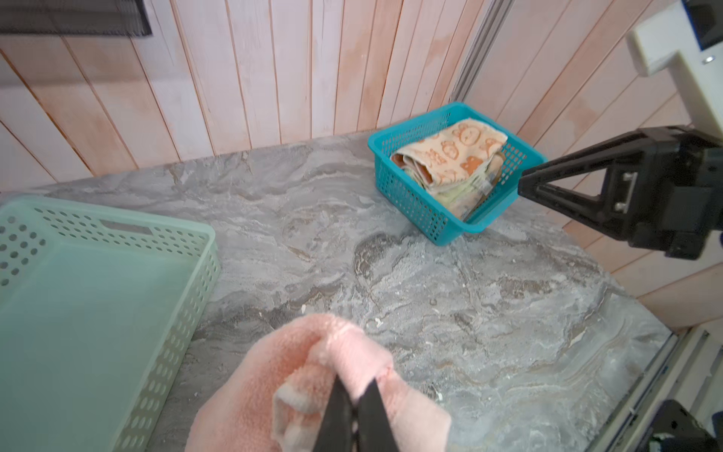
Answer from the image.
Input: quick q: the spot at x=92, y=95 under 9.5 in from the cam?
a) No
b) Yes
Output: a)
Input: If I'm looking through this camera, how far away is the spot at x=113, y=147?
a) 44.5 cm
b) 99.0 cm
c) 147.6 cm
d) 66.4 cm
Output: a)
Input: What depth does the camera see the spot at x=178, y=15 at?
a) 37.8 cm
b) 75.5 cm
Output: a)
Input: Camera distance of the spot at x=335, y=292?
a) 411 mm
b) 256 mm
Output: a)
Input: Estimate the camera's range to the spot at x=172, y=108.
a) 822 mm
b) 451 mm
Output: b)
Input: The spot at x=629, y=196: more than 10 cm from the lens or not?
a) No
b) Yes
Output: b)
